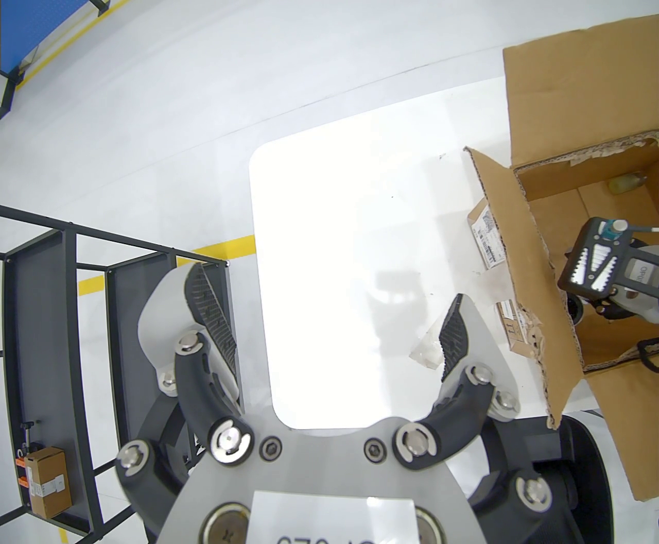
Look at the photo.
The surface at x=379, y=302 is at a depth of 44.5 cm.
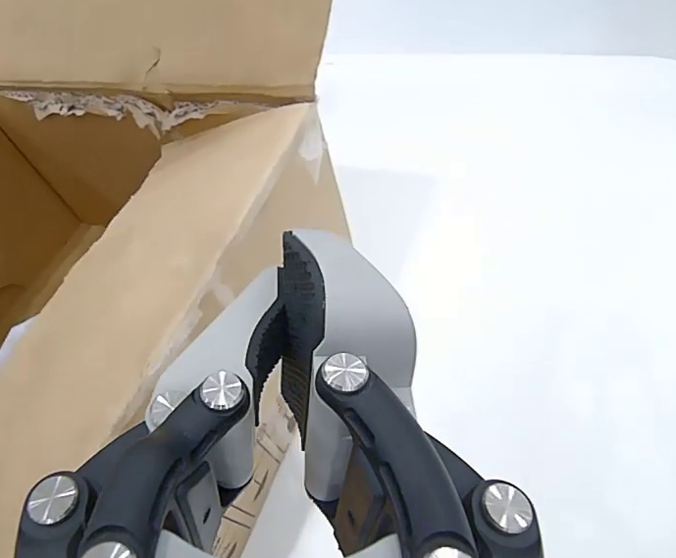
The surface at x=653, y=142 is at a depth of 36.5 cm.
